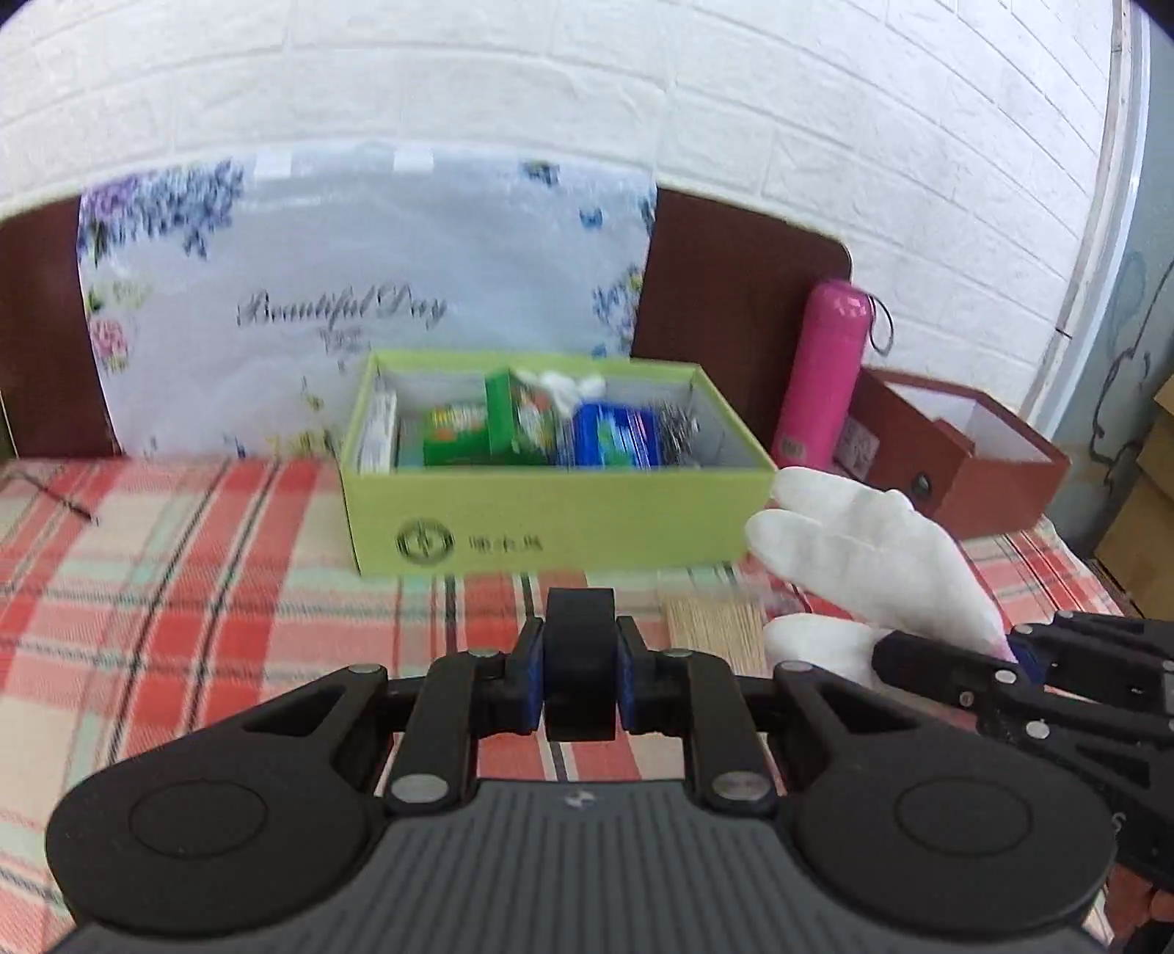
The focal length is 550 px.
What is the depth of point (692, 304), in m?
0.440
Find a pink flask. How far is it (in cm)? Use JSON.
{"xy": [837, 316], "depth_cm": 41.9}
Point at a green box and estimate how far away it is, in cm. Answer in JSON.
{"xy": [422, 518], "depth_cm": 31.3}
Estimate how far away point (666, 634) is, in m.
0.344
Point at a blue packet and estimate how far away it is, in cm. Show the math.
Pixel: (613, 435)
Edges: (573, 434), (657, 436)
Size in the image = sqrt((657 - 573)**2 + (436 - 434)**2) = 84 px
True size ~ 5.5 cm
Depth = focal length * true size / size in the image = 550 * 5.5 / 84 = 36.0 cm
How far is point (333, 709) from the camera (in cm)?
8.3
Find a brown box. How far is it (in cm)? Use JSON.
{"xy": [939, 442], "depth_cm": 41.7}
